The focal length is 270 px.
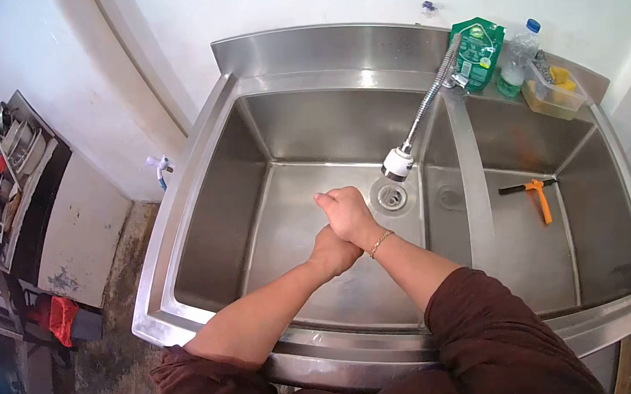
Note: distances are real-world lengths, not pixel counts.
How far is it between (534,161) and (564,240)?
320 millimetres

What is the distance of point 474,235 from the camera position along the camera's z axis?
1.236 ft

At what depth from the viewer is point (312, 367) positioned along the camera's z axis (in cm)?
30.6

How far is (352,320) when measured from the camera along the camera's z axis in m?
0.706

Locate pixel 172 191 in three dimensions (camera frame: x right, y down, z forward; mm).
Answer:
(-294, -11, 490)

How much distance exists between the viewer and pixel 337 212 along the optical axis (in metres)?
0.389

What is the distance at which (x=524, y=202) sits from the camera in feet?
2.144

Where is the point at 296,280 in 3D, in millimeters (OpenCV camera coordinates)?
(-27, 114, 349)

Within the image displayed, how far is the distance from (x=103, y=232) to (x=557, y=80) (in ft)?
7.637

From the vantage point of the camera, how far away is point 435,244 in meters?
0.629

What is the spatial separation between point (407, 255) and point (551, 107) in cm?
52.9

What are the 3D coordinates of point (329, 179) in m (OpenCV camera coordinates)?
(0.043, -0.055, 0.831)

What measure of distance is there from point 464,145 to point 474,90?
19.7 cm

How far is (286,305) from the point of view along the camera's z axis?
32.6 cm

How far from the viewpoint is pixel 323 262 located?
0.375 m

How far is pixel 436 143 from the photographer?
64.7 centimetres
